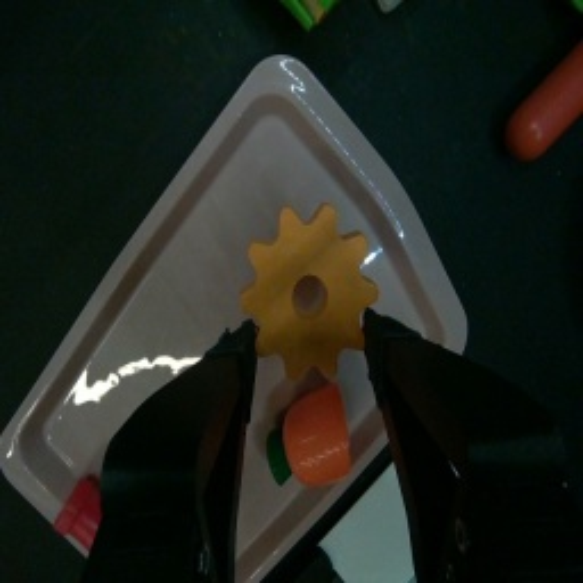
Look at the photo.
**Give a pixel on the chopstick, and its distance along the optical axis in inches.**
No chopstick in view, so I can't say.

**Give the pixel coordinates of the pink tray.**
(169, 274)

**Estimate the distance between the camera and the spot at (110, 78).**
Close to 6.5 inches.

